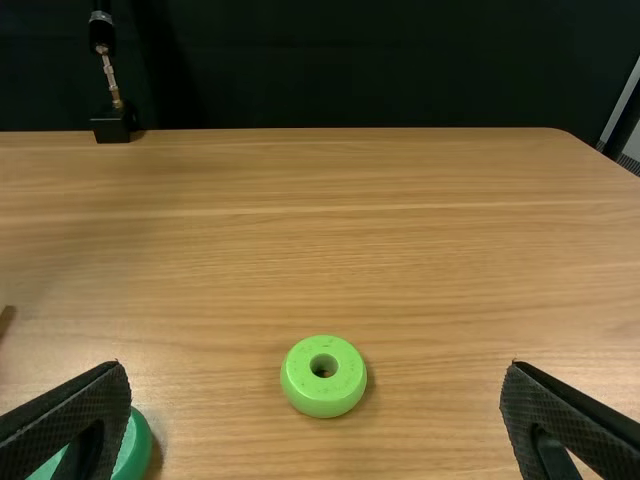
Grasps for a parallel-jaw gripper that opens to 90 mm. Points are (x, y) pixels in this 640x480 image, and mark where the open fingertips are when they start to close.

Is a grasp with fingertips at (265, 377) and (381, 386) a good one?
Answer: Yes

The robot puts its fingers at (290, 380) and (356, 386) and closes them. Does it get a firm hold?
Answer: No

